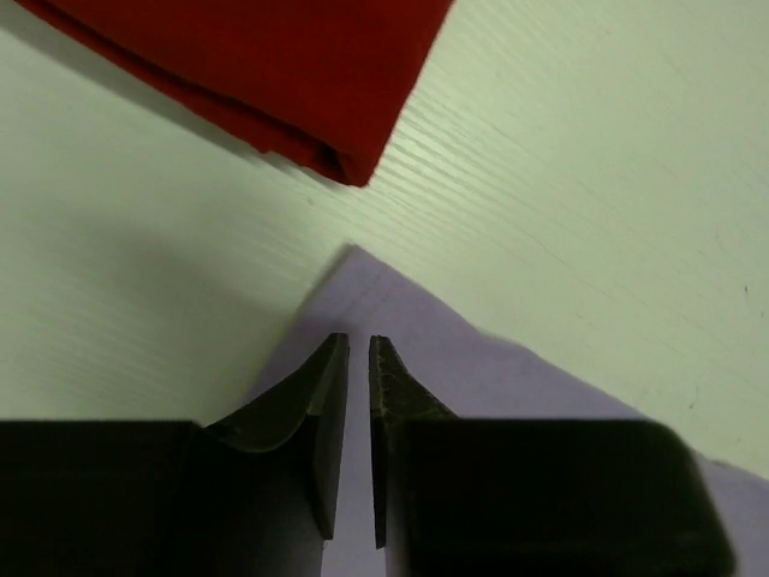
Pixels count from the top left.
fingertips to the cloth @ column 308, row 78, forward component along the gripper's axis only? 2.9 centimeters
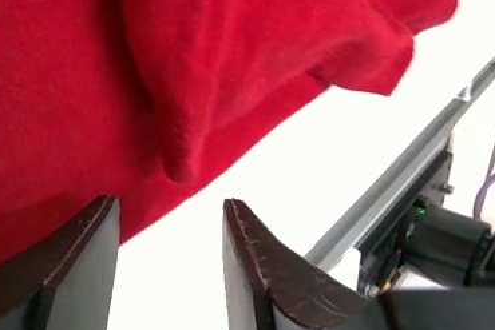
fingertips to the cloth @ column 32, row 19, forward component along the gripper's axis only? 2.7 centimeters
